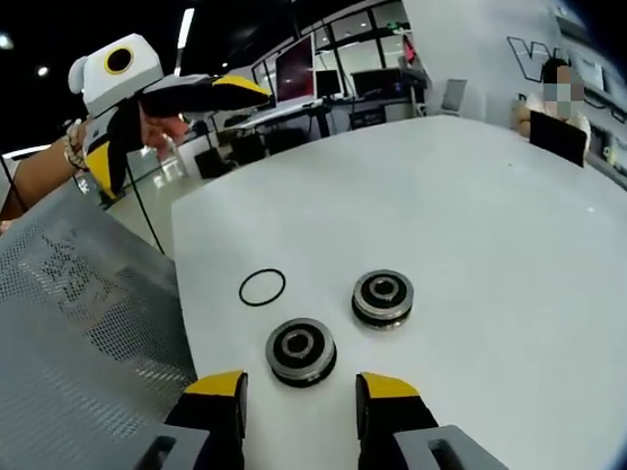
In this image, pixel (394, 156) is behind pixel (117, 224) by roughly 20.5 cm.
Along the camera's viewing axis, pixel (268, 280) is 20.8 cm out.
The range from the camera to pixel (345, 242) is 23.2 cm.
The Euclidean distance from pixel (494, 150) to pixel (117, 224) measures 73.9 cm.
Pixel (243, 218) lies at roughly 32.5 cm from the camera.
